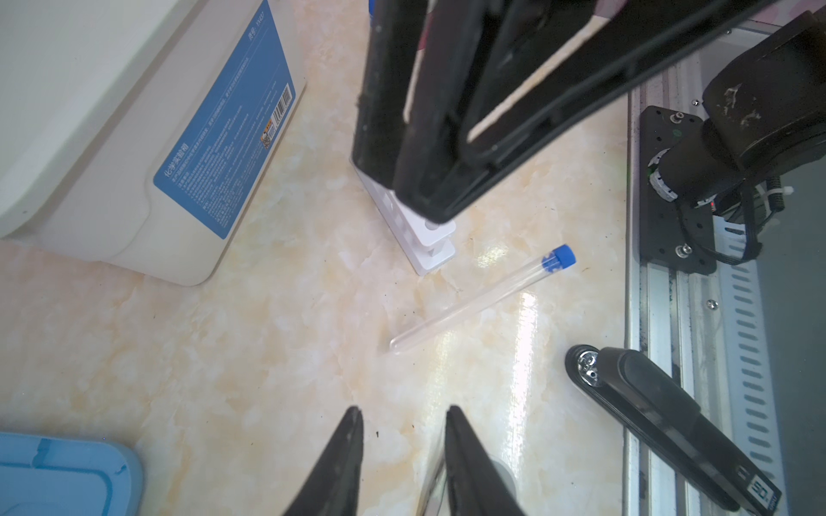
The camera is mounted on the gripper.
Which way, left or right, would the blue lid at (93,484) travel in the picture if someone kicked it straight at the blue-capped test tube at (514,280)?
Options: right | left
=> right
Should a gripper that must stay clear of the blue lid at (93,484) avoid moving right from the blue-capped test tube at (514,280), as seen by the camera?
Options: no | yes
=> no
Working up from the photo's lower edge, would the blue-capped test tube at (514,280) be met later than the blue lid at (93,484)?
Options: no | yes
=> yes
